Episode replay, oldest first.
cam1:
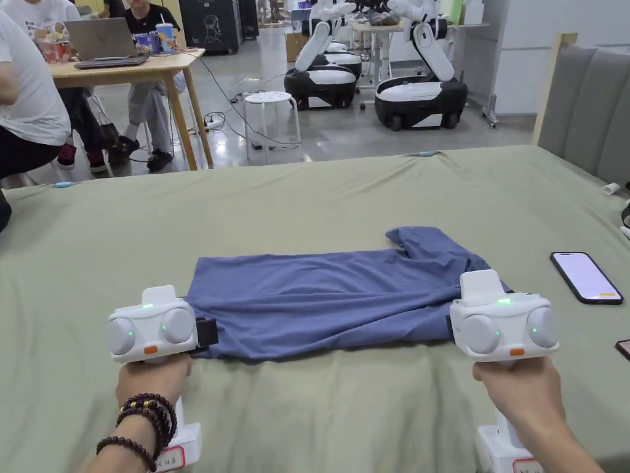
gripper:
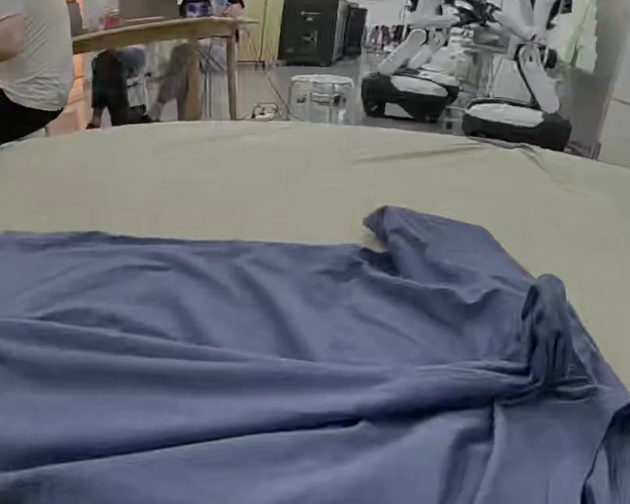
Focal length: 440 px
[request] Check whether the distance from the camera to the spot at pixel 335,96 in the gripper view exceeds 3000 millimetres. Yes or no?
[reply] yes
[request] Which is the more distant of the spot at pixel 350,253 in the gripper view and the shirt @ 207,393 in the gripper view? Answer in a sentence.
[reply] The spot at pixel 350,253 in the gripper view is further.
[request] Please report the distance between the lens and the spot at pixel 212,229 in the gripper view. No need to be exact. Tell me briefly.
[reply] About 483 millimetres from the camera.
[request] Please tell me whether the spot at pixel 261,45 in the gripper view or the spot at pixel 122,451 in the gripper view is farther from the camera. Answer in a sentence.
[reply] I think the spot at pixel 261,45 in the gripper view.
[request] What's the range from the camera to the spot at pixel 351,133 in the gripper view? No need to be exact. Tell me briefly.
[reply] Close to 896 millimetres.
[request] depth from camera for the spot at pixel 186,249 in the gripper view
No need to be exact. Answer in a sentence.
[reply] The depth is 426 millimetres.
